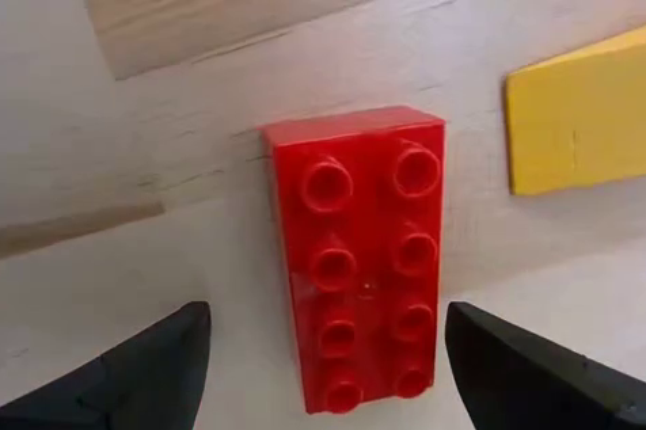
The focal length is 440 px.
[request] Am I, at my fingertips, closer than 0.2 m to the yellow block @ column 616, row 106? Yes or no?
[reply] Yes.
